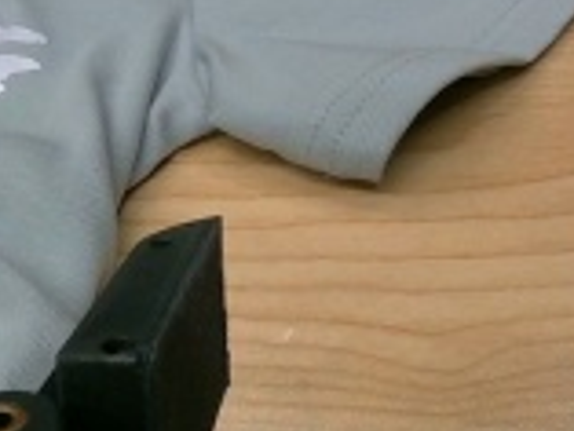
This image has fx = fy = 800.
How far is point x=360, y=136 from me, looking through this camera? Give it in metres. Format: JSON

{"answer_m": 0.177}

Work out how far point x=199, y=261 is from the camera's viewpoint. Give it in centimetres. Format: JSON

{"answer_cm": 9.2}

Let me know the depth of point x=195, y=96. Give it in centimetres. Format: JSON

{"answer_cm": 21.2}

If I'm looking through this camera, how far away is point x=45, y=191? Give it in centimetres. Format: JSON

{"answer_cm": 18.1}

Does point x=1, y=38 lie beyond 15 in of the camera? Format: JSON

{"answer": false}

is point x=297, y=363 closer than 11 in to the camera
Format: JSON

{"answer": true}

